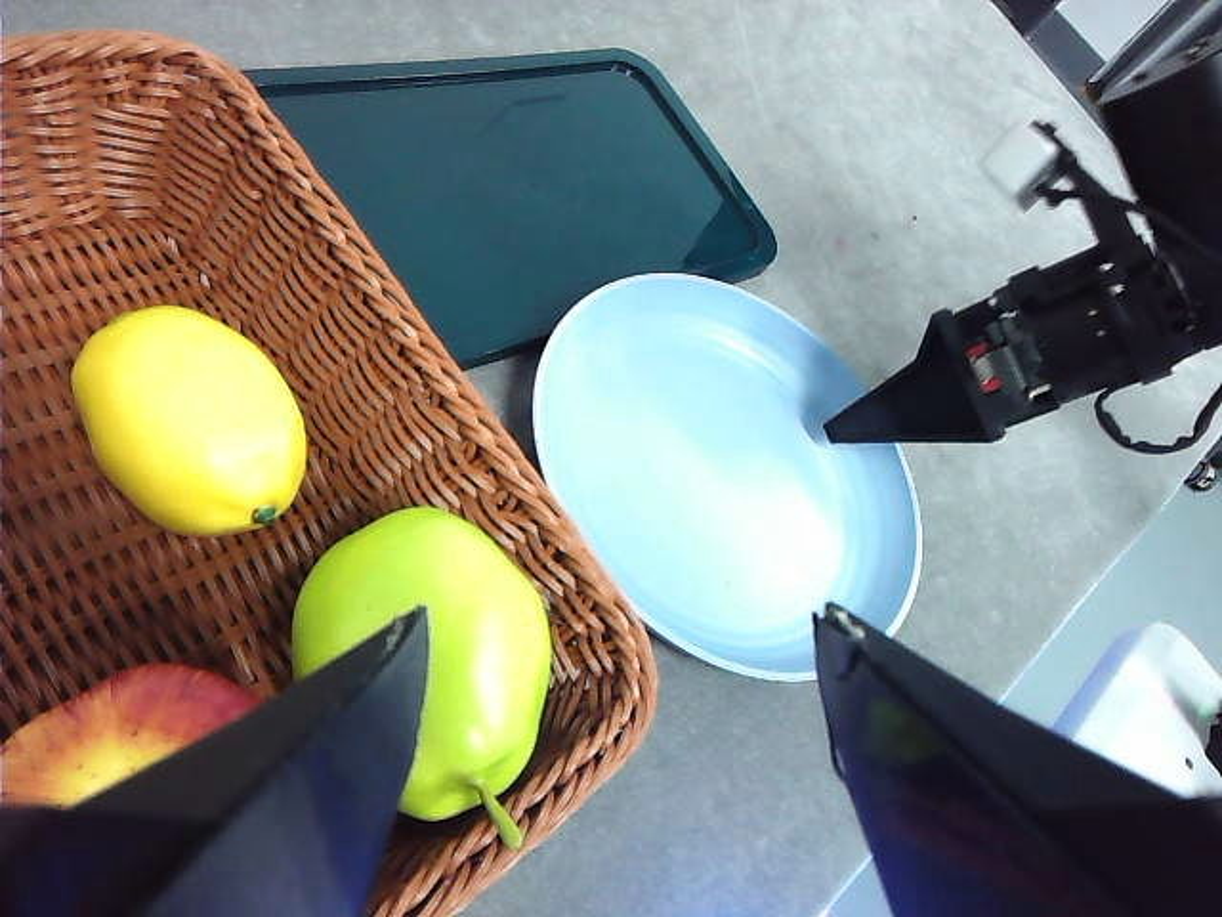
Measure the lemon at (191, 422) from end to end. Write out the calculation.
True size: about 7.5 cm
Edges: (120, 315), (261, 526)
Size in pixels = sqrt((261 - 120)^2 + (526 - 315)^2) = 254 px
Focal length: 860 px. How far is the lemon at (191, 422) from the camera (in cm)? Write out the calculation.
Distance = focal length * true size / size in pixels = 860 * 7.5 / 254 = 25.4 cm
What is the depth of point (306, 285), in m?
0.30
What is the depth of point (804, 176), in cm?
56.6
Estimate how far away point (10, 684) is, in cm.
24.2
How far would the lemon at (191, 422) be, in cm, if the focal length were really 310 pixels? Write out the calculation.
Distance = focal length * true size / size in pixels = 310 * 7.5 / 254 = 9.2 cm
